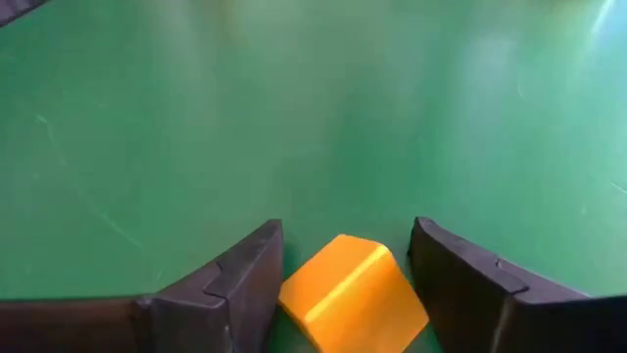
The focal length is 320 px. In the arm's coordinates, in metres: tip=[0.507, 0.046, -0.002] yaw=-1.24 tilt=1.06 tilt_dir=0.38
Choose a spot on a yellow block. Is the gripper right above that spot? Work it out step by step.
Yellow block: pixel (354, 288)
Where the gripper would land: (350, 232)
Error right in the picture ≈ 0.000 m
Error up in the picture ≈ -0.025 m
Picture right, in the arm's axes = (cos(yaw), sin(yaw)) = (cos(-1.24), sin(-1.24)) = (0.325, -0.946)
Picture up, in the arm's axes = (-sin(yaw), cos(yaw)) = (0.946, 0.325)
Move = error right × picture right + error up × picture up = 0.000 × (0.325, -0.946) + (-0.025) × (0.946, 0.325) = (-0.024, -0.008) m
Goal = tip + move = (0.507, 0.046) + (-0.024, -0.008) = (0.483, 0.038) m
Length of the move = √((-0.024)² + (-0.008)²) = 0.025 m
Lined up (within 0.02 m)? 0.025 ≥ 0.02, so no
